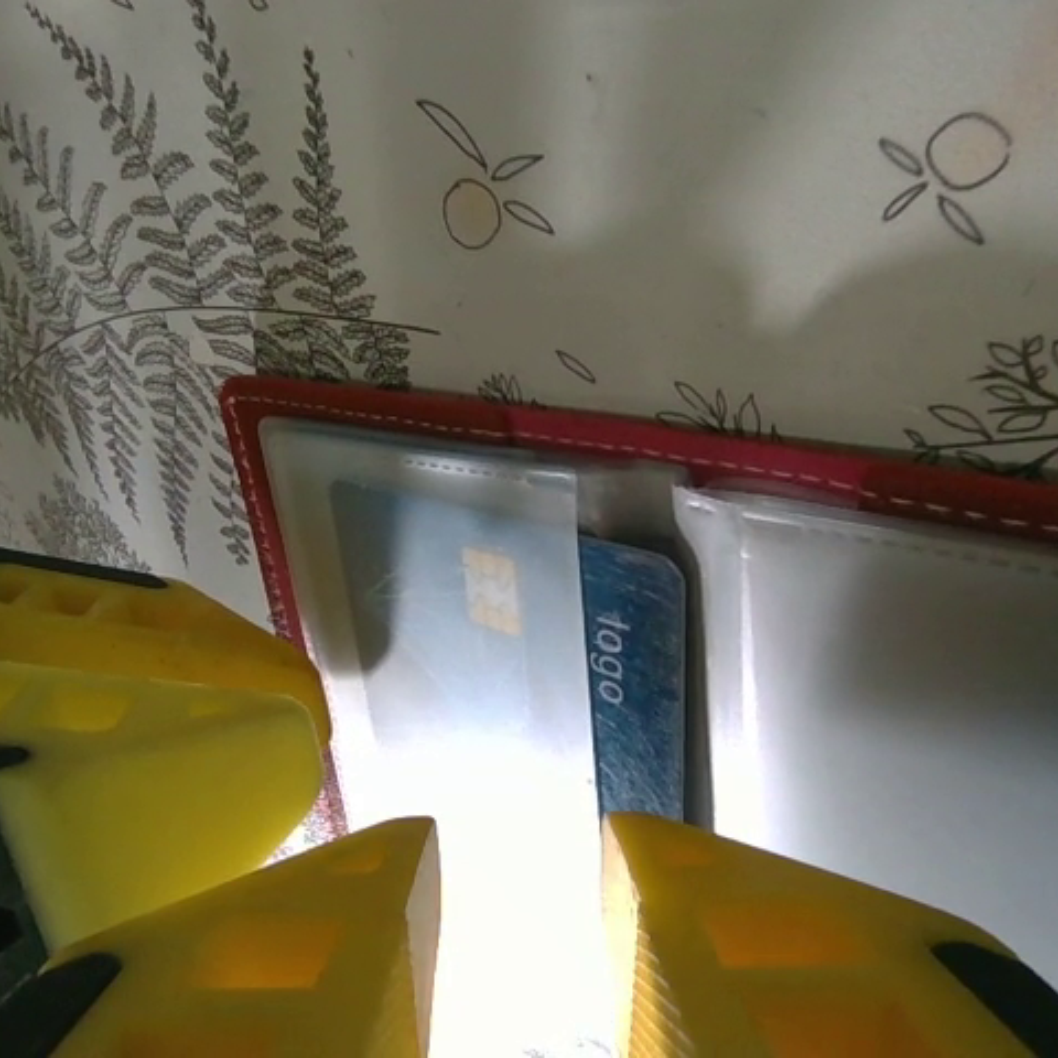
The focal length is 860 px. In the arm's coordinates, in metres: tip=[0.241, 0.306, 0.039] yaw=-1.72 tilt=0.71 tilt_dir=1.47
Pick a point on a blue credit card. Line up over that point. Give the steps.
Blue credit card: at (633, 589)
Going straight down, the gripper lands at: (634, 748)
Offset right in the image ≈ -0.001 m
Offset up in the image ≈ 0.023 m
Image right, in the arm's axes = (cos(yaw), sin(yaw)) = (cos(-1.72), sin(-1.72)) = (-0.149, -0.989)
Image up, in the arm's axes = (-sin(yaw), cos(yaw)) = (0.989, -0.149)
Move = offset right × image right + offset up × image up = -0.001 × (-0.149, -0.989) + 0.023 × (0.989, -0.149) = (0.023, -0.002) m
Goal = tip + move = (0.241, 0.306) + (0.023, -0.002) = (0.264, 0.304) m
Length of the move = √(0.023² + (-0.002)²) = 0.023 m
Lined up before the move (within 0.02 m)? 0.023 ≥ 0.02, so no
